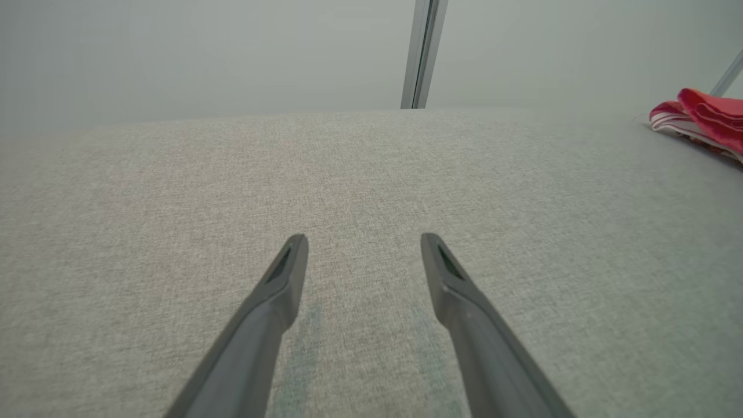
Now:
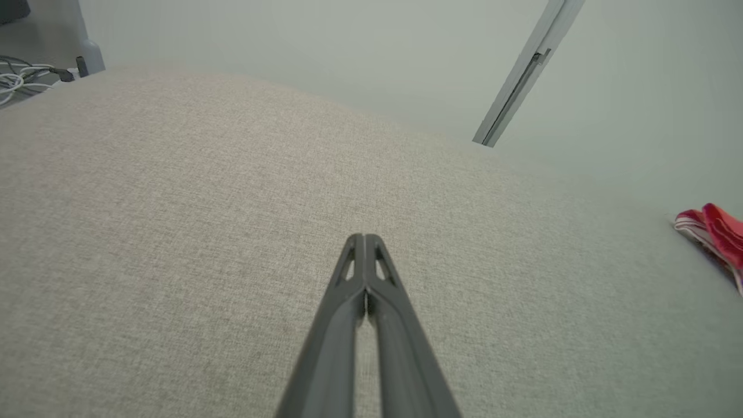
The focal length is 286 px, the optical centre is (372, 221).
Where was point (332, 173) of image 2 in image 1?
[191, 253]
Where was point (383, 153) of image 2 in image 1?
[276, 180]
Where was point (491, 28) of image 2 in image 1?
out of view
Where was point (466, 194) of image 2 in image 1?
[411, 195]
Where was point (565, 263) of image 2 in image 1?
[580, 246]
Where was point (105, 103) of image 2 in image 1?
out of view
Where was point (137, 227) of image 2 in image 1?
out of view
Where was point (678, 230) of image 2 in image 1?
[657, 130]
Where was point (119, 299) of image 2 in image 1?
out of view
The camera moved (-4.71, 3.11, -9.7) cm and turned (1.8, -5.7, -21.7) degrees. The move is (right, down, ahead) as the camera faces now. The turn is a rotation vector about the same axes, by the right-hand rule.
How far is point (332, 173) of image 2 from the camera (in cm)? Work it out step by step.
Match in image 1: (191, 253)
Lens distortion: small
Corrected for the turn = (191, 253) rotated by (-1.8, 5.7, 21.7) degrees = (227, 200)
Disparity in x = 227 - 332 = -105 px
Pixels from centre = 227 - 372 = -145 px
Depth = (focal length * move right - pixels from centre * move ahead) / disparity = (286 * (-4.71) - (-145) * (-9.7)) / (-105) = (-1347.06 - 1406.5) / (-105) = -2753.56 / (-105) = 26.2 cm
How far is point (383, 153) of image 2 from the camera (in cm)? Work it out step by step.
Match in image 1: (276, 180)
Lens distortion: small
Corrected for the turn = (276, 180) rotated by (-1.8, 5.7, 21.7) degrees = (326, 163)
Disparity in x = 326 - 383 = -57 px
Pixels from centre = 326 - 372 = -46 px
Depth = (focal length * move right - pixels from centre * move ahead) / disparity = (286 * (-4.71) - (-46) * (-9.7)) / (-57) = (-1347.06 - 446.2) / (-57) = -1793.26 / (-57) = 31.5 cm
